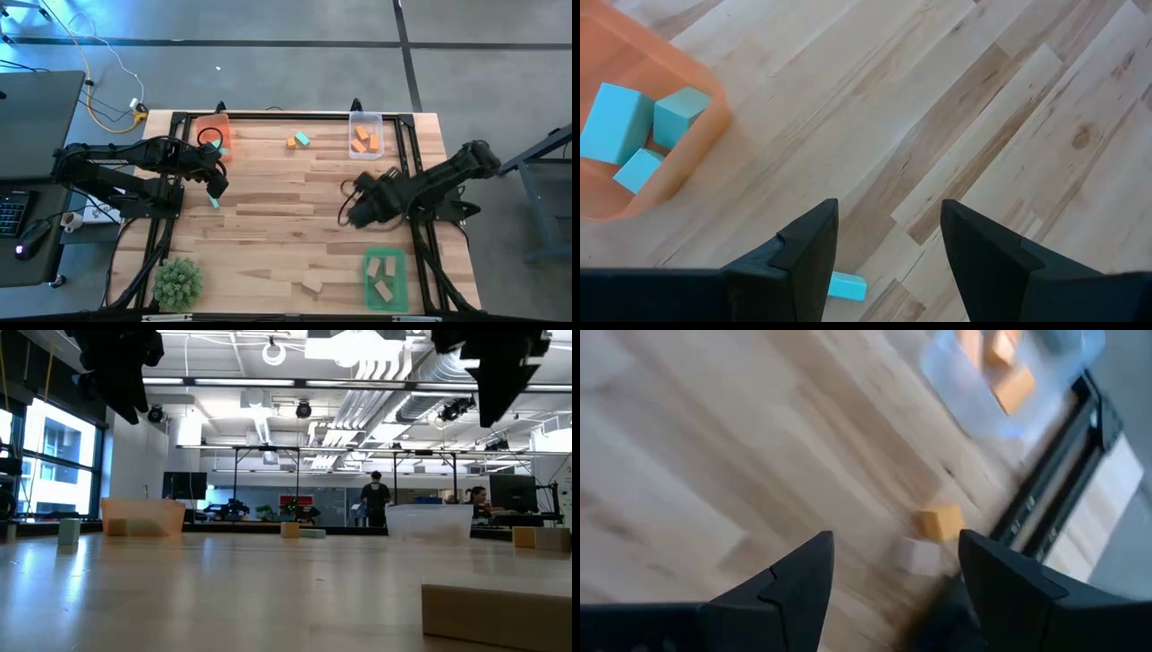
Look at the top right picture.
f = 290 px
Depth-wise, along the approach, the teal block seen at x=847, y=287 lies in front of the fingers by 3.8 inches.
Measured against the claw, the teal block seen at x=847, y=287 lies left.
